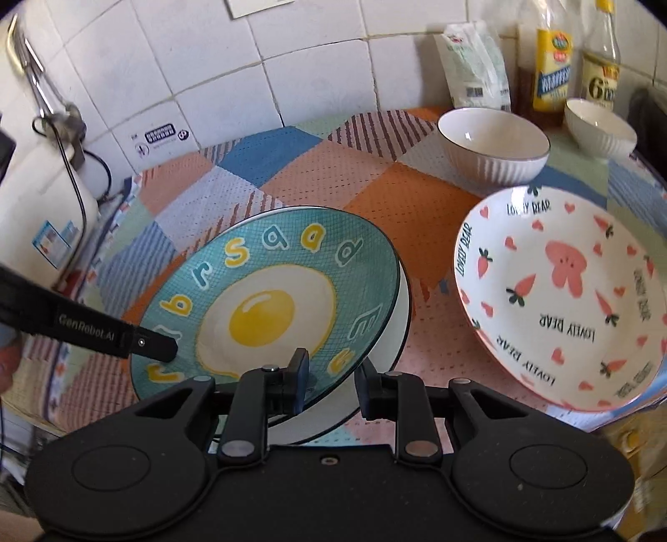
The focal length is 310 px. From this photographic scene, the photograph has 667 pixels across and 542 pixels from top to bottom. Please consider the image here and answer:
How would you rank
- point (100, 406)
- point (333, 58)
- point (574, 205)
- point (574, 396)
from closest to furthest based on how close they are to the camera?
1. point (574, 396)
2. point (574, 205)
3. point (100, 406)
4. point (333, 58)

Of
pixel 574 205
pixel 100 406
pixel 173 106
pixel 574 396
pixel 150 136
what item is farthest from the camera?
pixel 150 136

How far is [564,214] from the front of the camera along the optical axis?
221mm

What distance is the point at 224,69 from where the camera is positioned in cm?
35.5

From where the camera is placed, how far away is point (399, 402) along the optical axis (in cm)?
7.8

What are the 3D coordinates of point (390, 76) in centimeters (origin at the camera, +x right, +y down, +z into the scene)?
(9.1, -31.1, 37.4)

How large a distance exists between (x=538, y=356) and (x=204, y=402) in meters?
0.20

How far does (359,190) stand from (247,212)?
0.422 ft

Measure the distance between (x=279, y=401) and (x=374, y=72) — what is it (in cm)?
45.4

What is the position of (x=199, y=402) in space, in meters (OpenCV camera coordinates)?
(-0.034, 0.030, 0.074)

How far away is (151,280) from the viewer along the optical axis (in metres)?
0.32

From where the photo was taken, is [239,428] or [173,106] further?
[173,106]

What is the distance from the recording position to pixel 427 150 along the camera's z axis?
1.122 ft

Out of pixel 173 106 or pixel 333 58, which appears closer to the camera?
pixel 333 58

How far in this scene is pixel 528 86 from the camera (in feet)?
1.01

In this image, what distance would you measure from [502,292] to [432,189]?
0.458ft

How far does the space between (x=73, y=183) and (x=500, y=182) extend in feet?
1.96

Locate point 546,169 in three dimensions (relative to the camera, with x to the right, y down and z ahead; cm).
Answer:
(26.3, -14.4, 28.8)

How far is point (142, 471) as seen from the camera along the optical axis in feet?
0.14

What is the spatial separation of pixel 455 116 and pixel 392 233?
160 mm

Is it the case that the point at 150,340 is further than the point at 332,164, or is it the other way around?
the point at 332,164

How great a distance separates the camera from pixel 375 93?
0.40m

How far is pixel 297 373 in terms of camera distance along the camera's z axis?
105 mm
